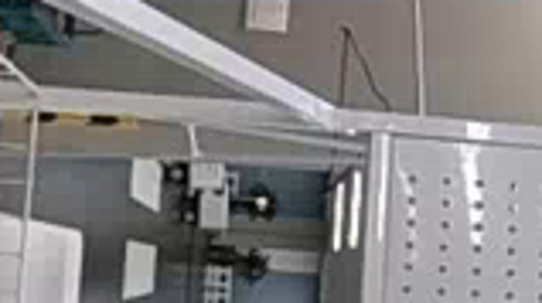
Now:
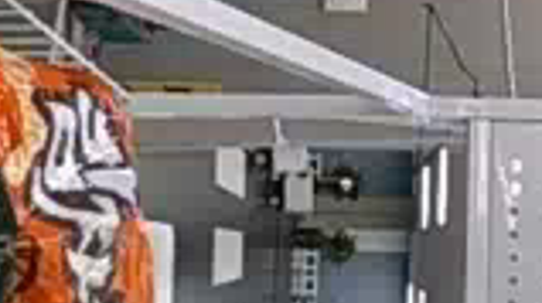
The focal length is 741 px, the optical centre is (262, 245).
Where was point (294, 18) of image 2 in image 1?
[213, 27]
